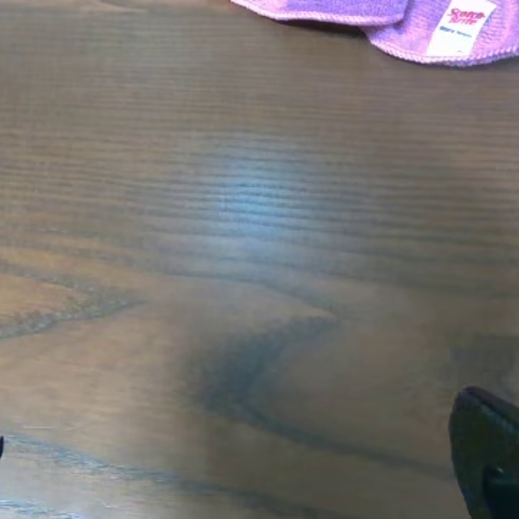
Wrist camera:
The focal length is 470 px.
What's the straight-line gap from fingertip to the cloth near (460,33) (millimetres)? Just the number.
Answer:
247
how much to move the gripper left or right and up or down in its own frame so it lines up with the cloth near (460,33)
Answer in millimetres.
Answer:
127 to the right, then 77 up
